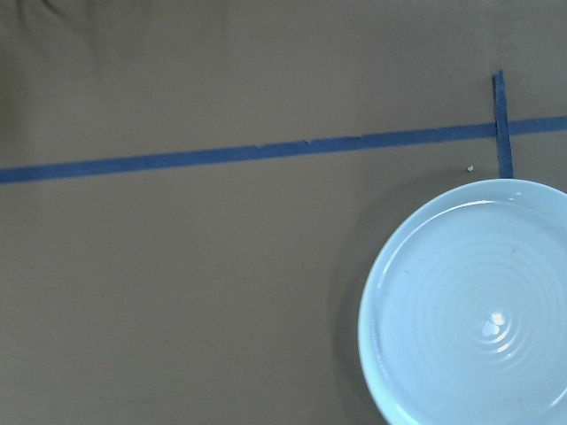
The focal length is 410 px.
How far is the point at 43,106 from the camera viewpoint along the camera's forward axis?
0.258m

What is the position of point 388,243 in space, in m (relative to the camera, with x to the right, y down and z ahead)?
(0.065, 0.018, 0.256)

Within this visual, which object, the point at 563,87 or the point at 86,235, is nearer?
the point at 86,235

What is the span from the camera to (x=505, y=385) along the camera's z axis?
0.269 meters

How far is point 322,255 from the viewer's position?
0.272m

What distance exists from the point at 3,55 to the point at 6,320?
166mm

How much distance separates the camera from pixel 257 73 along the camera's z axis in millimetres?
268

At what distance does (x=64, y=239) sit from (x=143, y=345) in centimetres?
8.4

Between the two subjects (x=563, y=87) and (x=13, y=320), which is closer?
(x=13, y=320)

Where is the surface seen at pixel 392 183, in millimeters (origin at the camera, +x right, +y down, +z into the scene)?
(72, -21, 275)

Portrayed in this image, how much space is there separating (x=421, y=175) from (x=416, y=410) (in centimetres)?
15.3

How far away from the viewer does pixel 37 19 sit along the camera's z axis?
0.847ft

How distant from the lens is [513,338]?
270mm

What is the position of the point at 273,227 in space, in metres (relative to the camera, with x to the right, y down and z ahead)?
(-0.007, 0.009, 0.269)

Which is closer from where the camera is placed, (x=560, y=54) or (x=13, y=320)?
(x=13, y=320)

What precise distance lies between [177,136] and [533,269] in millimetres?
248

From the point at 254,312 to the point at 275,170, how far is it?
94mm

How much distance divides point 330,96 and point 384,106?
0.121 feet

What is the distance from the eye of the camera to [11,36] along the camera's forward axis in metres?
0.257

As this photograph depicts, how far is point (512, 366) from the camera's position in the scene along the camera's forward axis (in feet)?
0.885

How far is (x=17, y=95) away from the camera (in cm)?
25.7
